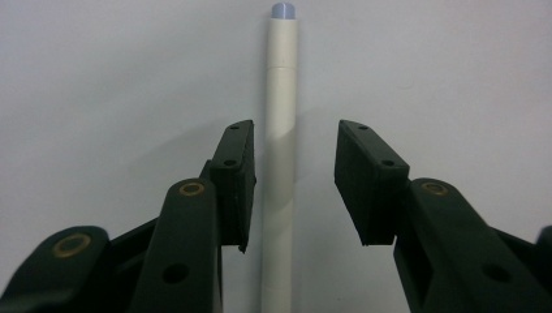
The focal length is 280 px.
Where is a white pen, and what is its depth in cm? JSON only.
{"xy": [280, 162], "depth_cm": 12.1}
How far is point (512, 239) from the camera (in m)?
0.066
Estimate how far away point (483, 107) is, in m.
0.134
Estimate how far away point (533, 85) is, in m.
0.135
